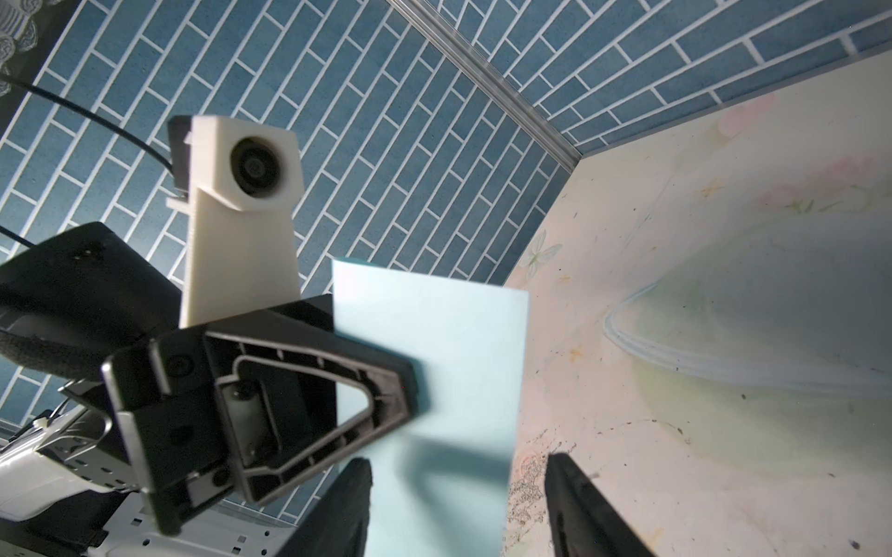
How far forward, along the gripper's axis, is the pale blue sheet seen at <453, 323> from the tips of the jaws in millimetres?
Answer:
Approx. 12 mm
In the wrist camera image, what side-to-side and up-down translation aligns the tool tip with the pale blue sheet in millimetres?
Answer:
Right: 0 mm / up: 40 mm
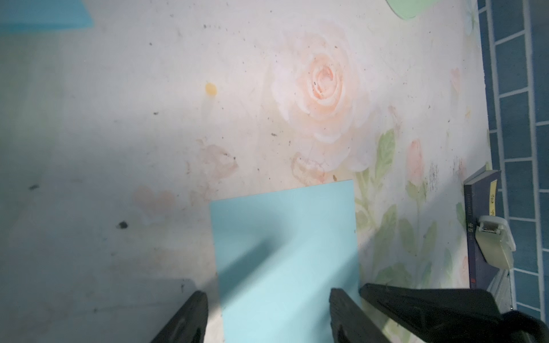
How far forward, along the gripper's axis, is the paper seen at <284, 236> from the tips of the jaws in millimetres?
Answer:
Approx. 33 mm
In the wrist camera image, what side-to-side and up-down translation aligns the tool tip with the paper seen at <284, 236> in millimetres?
Answer:
Right: 11 mm / up: 4 mm
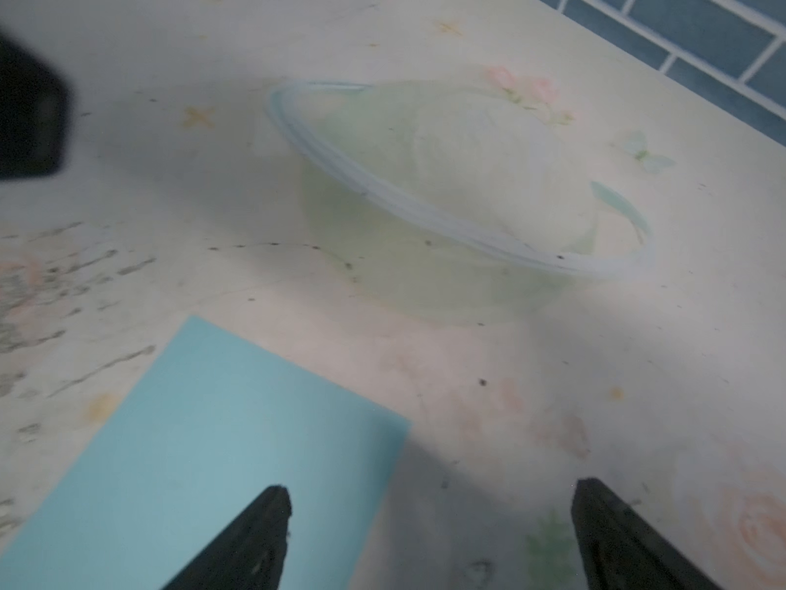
How far forward, along the gripper's axis, is the paper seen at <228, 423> from the tips of the jaws in millimetres?
Answer:
Approx. 47 mm
